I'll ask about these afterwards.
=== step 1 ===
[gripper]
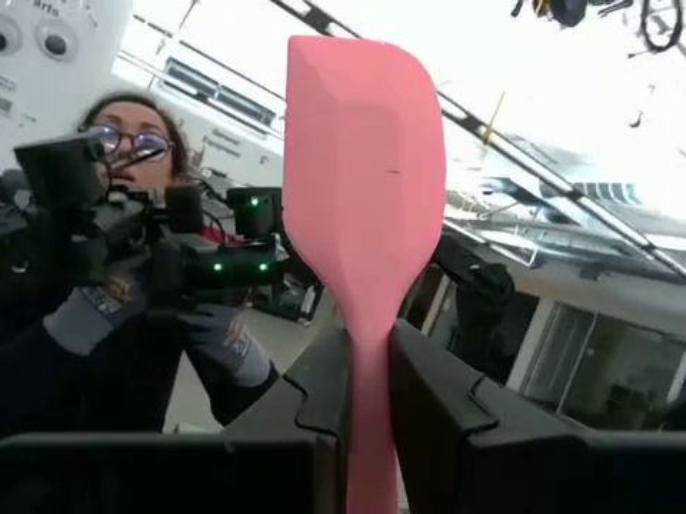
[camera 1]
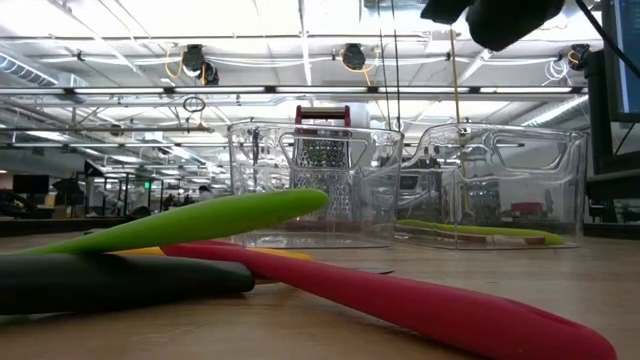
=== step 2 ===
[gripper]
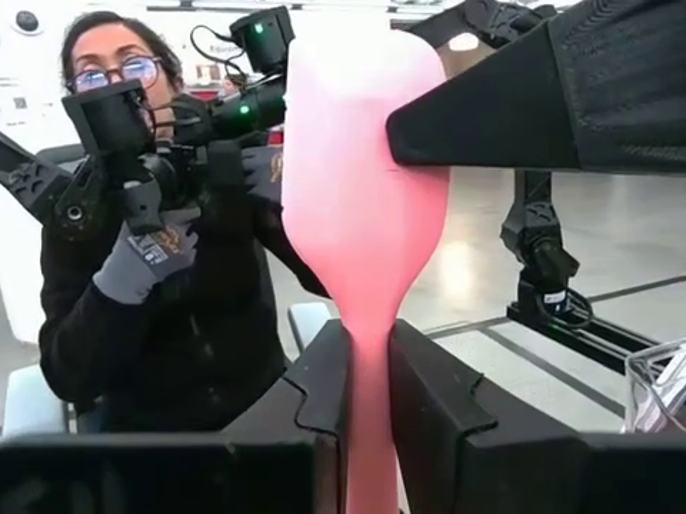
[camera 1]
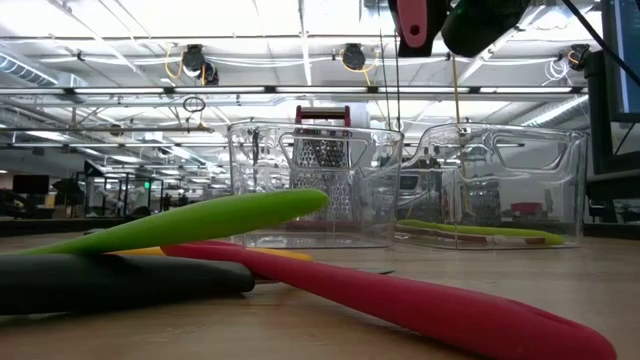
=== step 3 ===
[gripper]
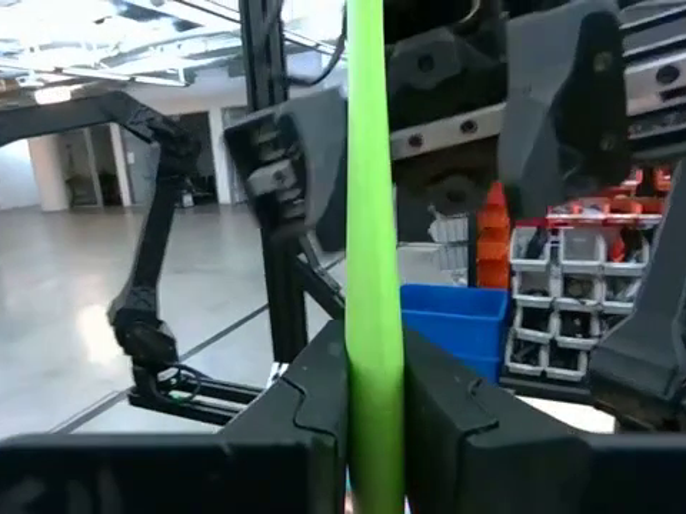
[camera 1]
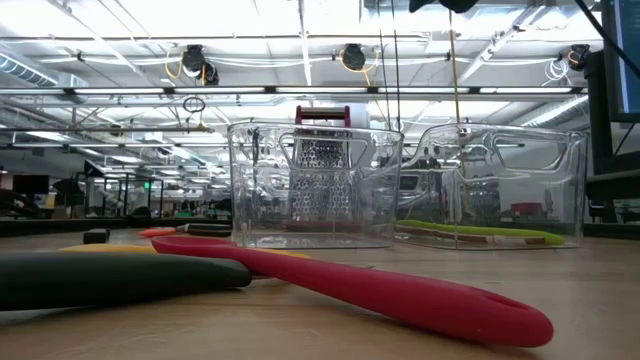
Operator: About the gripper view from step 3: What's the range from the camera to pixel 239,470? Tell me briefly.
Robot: About 3.4cm from the camera.
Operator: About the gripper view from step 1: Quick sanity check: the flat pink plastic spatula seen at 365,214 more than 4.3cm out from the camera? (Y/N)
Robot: Y
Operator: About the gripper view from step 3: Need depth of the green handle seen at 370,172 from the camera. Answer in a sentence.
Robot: It's roughly 9.6cm from the lens.
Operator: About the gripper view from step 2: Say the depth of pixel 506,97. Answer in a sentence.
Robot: Pixel 506,97 sits about 9.6cm away.
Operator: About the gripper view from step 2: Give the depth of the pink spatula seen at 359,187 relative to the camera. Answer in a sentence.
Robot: I'd say 10.3cm.
